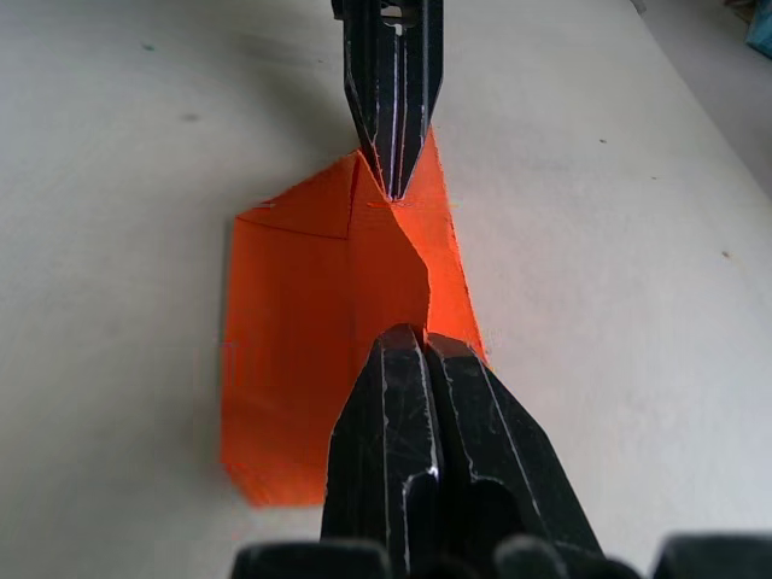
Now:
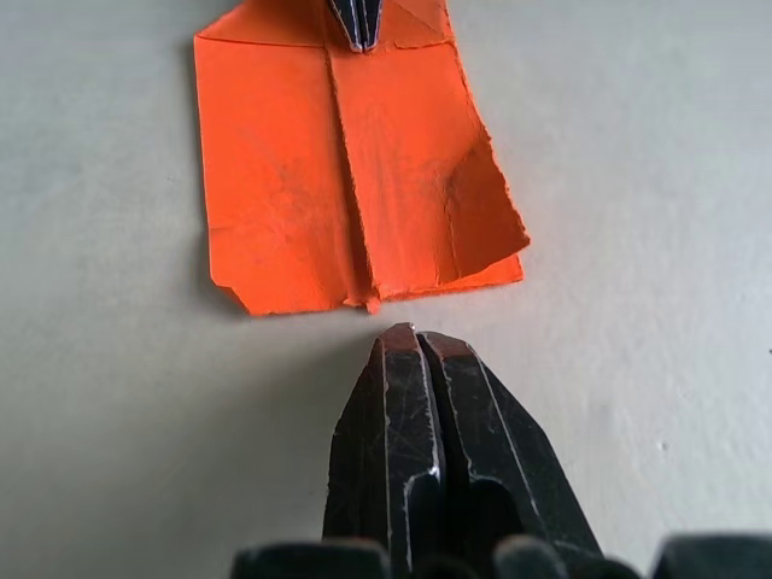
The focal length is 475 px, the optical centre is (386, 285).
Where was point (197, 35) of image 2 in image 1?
[238, 217]
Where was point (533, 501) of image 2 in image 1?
on the gripper
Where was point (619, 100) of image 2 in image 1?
[582, 317]
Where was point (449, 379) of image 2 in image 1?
on the gripper
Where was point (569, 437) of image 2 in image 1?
out of view
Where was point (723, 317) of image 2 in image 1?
hidden
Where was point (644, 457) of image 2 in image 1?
out of view
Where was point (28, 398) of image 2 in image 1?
out of view
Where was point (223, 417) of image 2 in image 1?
out of view
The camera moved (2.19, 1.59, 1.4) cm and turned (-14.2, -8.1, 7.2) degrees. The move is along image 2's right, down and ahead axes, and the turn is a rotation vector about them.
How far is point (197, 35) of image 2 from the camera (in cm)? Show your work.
In image 1: (238, 217)
Lens distortion: small
Corrected for the turn = (238, 217) rotated by (14.2, 8.1, -7.2) degrees = (287, 111)
Parallax in x = 287 - 197 = 90 px
Pixels from centre = 287 - 386 = -99 px
Depth = (focal length * move right - pixels from centre * move ahead) / parallax = (475 * 2.19 - (-99) * 1.4) / 90 = (1040.25 - (-138.6)) / 90 = 1178.85 / 90 = 13.1 cm
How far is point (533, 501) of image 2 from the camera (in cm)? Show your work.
In image 1: it moves with the camera, so can't triangulate
Estimated depth: about 5.7 cm
